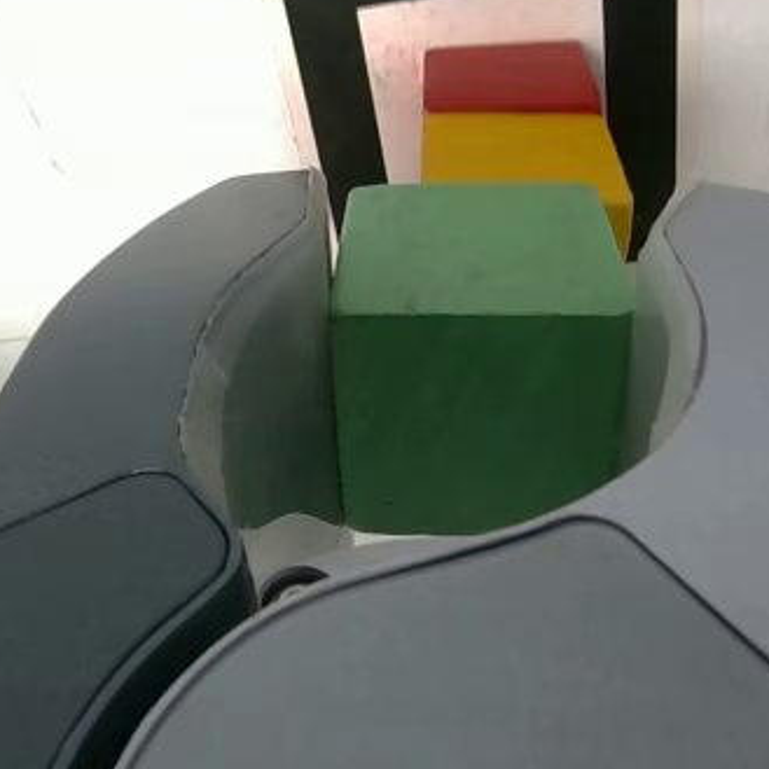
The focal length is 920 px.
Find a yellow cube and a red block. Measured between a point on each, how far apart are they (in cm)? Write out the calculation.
Yellow cube: at (468, 146), depth ≈ 19.6 cm
Red block: at (520, 75), depth ≈ 21.9 cm
Offset in the image plane ≈ 2.6 cm
Depth offset = 21.9 - 19.6 = 2.3 cm
Total distance = sqrt(offset in the image plane^2 + depth offset^2) = sqrt(2.6^2 + 2.3^2) = 3.5 cm
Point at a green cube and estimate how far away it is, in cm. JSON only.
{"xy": [463, 358], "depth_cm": 11.3}
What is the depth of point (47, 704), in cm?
6.0
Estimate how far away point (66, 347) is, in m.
0.091
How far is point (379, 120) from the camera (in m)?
0.250
